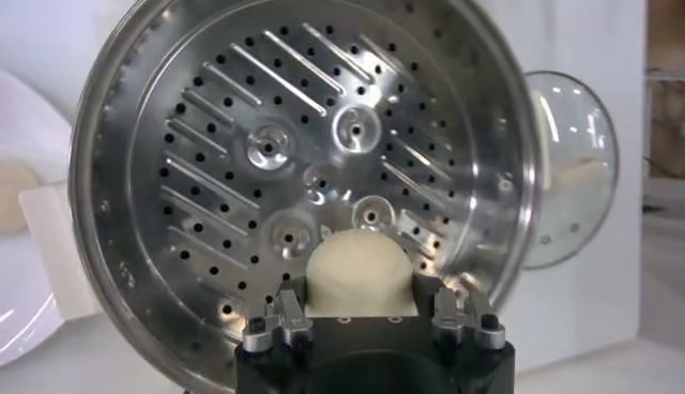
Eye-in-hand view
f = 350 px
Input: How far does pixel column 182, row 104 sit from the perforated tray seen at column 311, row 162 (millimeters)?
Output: 103
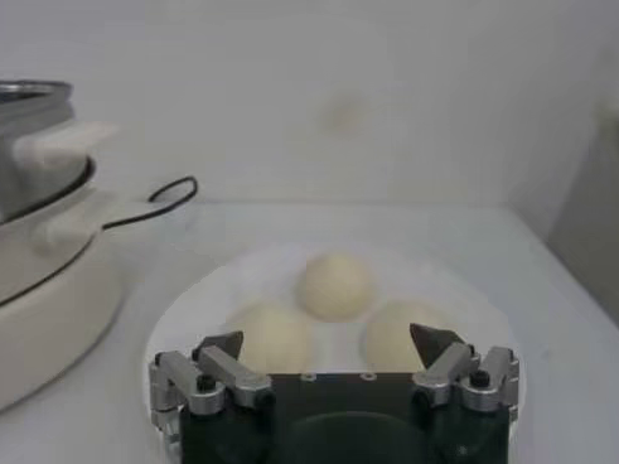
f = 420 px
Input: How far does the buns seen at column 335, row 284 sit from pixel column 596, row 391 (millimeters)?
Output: 245
